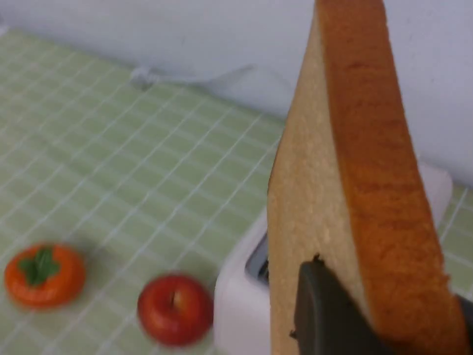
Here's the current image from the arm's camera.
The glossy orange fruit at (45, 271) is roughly 4 inches across.
